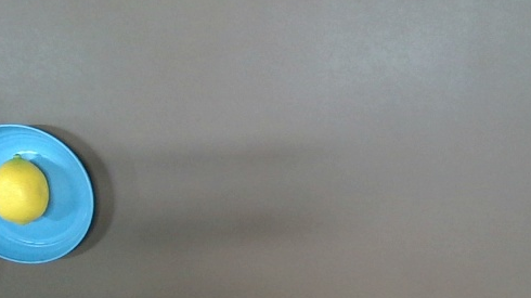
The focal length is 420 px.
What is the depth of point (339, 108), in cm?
56.9
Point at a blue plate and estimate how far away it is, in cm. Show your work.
Location: (52, 235)
Opposite edges: (31, 127), (31, 262)
Size in pixels = 262 - 127 = 135 px
True size ~ 19.4 cm
Distance from the camera = focal length * true size / size in pixels = 420 * 19.4 / 135 = 60.4 cm
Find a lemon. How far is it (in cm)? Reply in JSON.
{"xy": [18, 189], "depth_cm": 53.5}
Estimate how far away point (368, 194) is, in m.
0.59
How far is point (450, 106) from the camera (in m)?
0.57
